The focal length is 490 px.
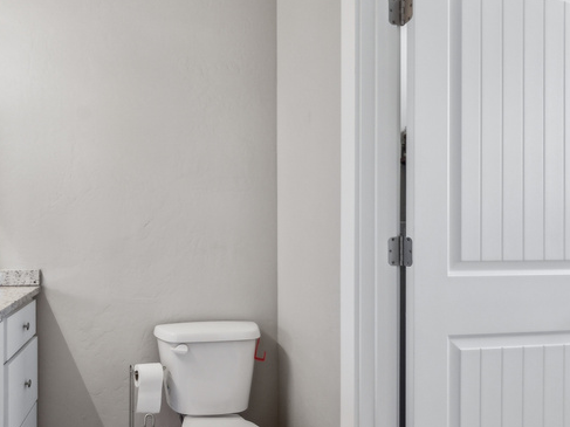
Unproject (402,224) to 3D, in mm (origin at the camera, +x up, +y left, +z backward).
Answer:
(-34, -313, -1564)

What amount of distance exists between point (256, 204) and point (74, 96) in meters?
0.95

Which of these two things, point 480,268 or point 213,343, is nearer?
point 480,268

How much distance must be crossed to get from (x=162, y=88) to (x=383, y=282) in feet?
4.22

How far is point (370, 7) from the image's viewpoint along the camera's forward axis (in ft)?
5.02

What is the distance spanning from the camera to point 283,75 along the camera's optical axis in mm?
2216

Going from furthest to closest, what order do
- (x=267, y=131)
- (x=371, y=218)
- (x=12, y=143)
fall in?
(x=267, y=131)
(x=12, y=143)
(x=371, y=218)

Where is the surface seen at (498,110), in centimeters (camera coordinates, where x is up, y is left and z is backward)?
(29, -58, -163)

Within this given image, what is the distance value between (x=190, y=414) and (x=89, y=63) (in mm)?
1557

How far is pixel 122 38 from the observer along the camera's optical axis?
6.94 feet

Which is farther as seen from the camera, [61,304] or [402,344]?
[61,304]

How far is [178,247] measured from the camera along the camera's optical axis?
85.2 inches

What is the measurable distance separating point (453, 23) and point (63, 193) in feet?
5.06

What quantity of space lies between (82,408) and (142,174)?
3.53ft

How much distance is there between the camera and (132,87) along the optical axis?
212 cm

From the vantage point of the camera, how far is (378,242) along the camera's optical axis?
4.96 feet

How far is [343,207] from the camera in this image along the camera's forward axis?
1.58 metres

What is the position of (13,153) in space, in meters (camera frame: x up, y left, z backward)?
(0.27, 1.18, -1.94)

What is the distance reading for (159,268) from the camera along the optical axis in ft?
6.99

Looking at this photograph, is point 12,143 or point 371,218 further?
point 12,143

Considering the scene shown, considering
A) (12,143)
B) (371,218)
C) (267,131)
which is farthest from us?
(267,131)

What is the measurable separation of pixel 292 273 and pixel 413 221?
69 cm

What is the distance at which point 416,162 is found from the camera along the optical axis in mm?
1532
